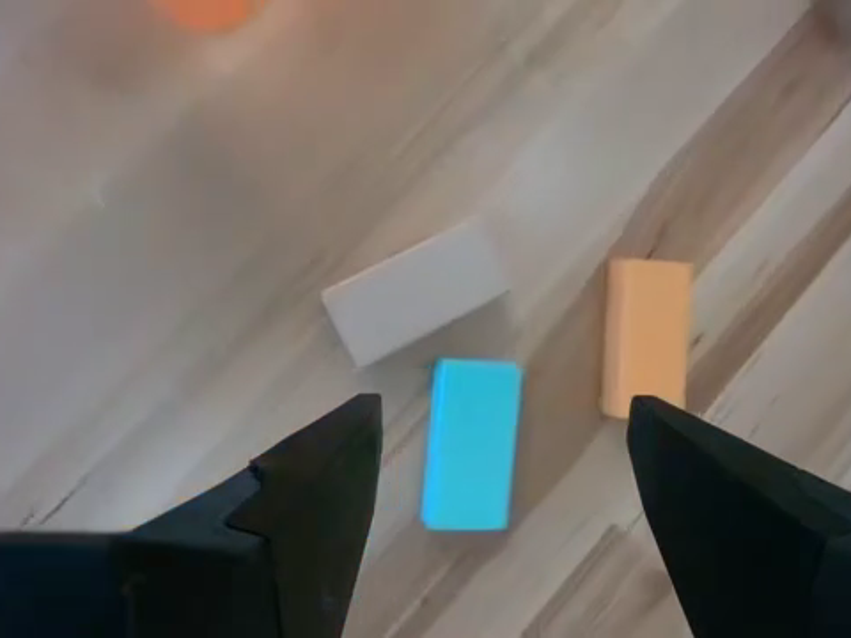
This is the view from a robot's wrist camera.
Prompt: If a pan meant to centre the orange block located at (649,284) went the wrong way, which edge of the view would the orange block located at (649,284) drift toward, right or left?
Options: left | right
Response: right

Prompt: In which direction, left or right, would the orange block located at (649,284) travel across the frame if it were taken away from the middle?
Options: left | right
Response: right

